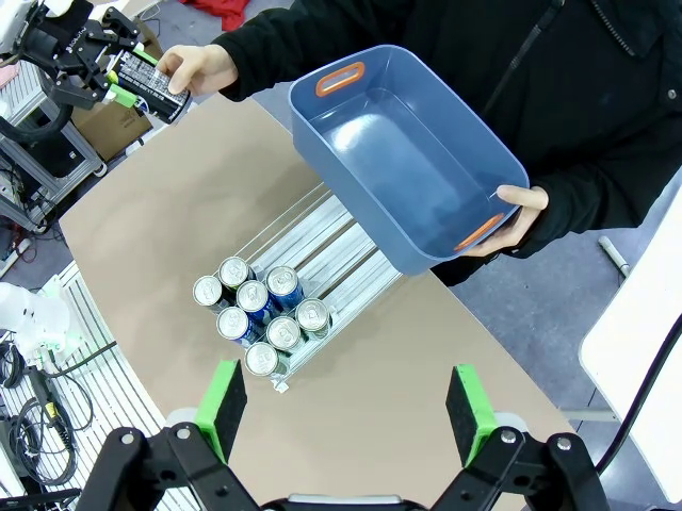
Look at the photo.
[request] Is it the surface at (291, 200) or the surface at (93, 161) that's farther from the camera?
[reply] the surface at (93, 161)
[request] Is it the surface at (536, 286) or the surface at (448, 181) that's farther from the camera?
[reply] the surface at (536, 286)
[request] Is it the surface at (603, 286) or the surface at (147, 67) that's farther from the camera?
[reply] the surface at (603, 286)
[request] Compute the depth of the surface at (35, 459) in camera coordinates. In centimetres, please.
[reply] approx. 72.4 cm
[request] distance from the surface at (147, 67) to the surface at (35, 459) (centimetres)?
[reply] approx. 105.2 cm
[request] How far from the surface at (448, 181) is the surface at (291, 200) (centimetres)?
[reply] approx. 38.1 cm
